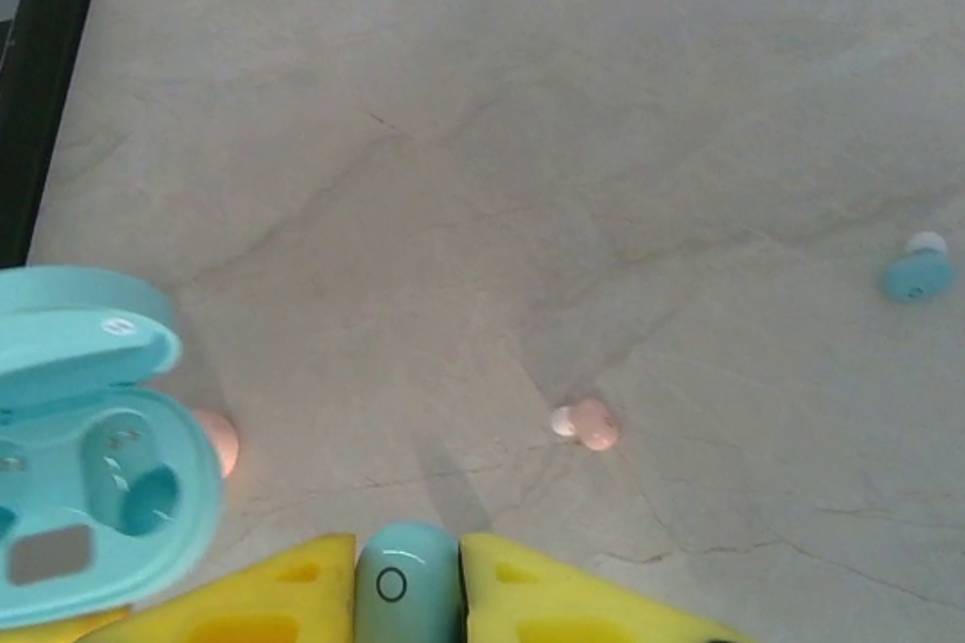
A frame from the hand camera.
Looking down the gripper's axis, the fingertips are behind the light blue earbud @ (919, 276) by 16.5 centimetres.
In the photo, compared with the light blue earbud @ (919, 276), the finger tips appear lower.
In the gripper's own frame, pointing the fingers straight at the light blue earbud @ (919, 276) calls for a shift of 18.7 centimetres right and 2.9 centimetres down.
